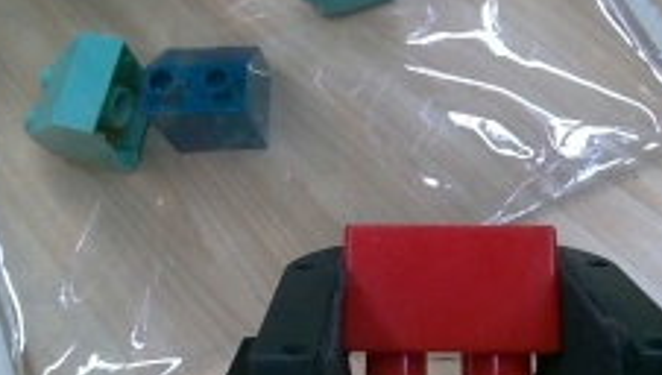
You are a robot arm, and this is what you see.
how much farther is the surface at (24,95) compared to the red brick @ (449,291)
15.2 centimetres

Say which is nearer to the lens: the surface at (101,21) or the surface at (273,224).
The surface at (273,224)

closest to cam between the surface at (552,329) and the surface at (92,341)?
The surface at (552,329)

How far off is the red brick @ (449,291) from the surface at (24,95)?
20.4 centimetres

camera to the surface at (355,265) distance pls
9.6 centimetres

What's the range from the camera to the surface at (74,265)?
21.4 centimetres

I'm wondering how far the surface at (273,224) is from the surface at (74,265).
6.6 centimetres

